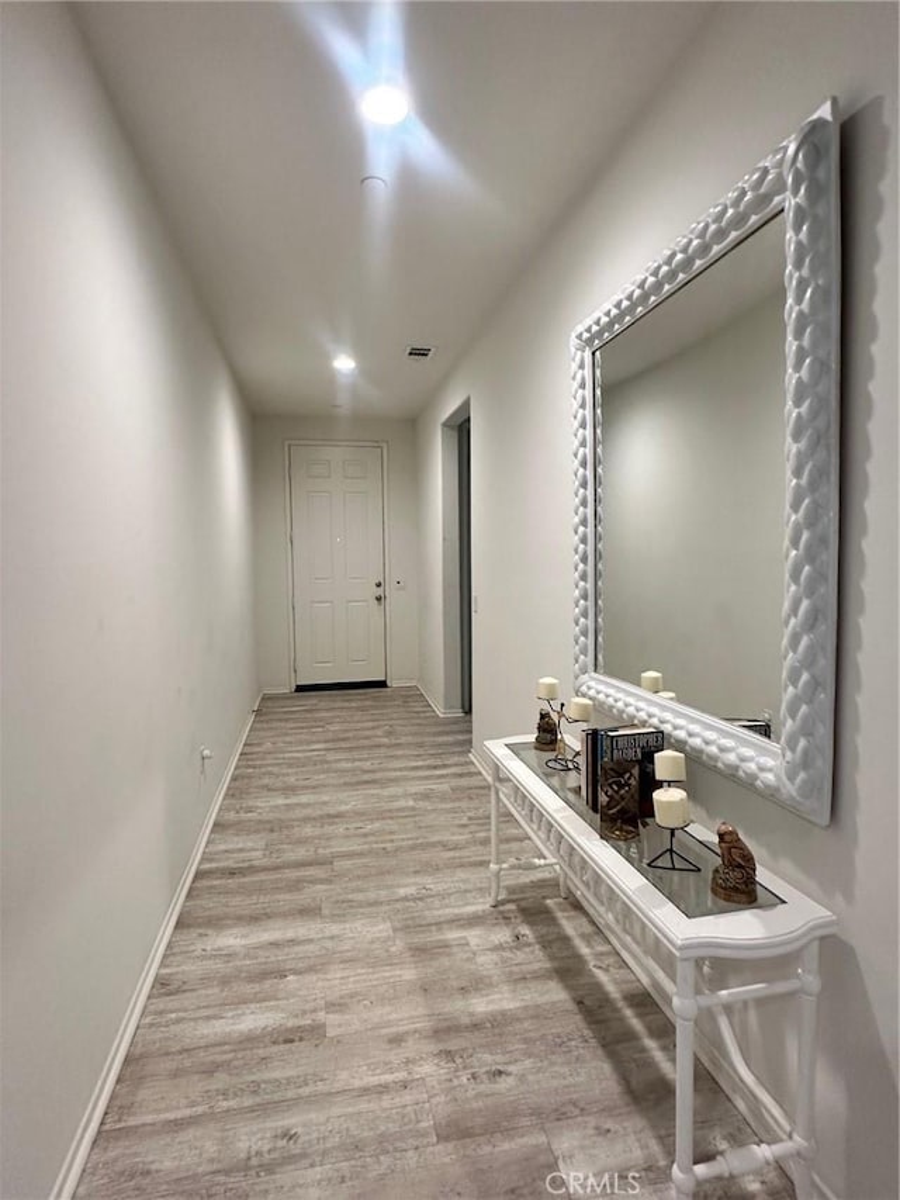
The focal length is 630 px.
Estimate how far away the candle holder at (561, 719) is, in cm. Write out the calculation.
Opposite edges: (556, 679), (552, 770)
Real size ≈ 31.2 cm
Size in the image = √((556 - 552)² + (770 - 679)²) = 91 px
Depth = focal length · real size / size in the image = 630 · 31.2 / 91 = 216.0 cm
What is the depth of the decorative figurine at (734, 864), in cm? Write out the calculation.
Opposite edges: (733, 827), (733, 904)
Real size ≈ 16.0 cm
Size in the image = 904 - 827 = 77 px
Depth = focal length · real size / size in the image = 630 · 16.0 / 77 = 130.9 cm
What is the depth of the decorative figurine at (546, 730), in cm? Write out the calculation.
Opposite edges: (548, 710), (543, 752)
Real size ≈ 14.8 cm
Size in the image = √((548 - 543)² + (752 - 710)²) = 42 px
Depth = focal length · real size / size in the image = 630 · 14.8 / 42 = 222.0 cm
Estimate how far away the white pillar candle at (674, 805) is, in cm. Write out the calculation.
Opposite edges: (672, 786), (672, 830)
Real size ≈ 9.6 cm
Size in the image = 830 - 786 = 44 px
Depth = focal length · real size / size in the image = 630 · 9.6 / 44 = 137.5 cm
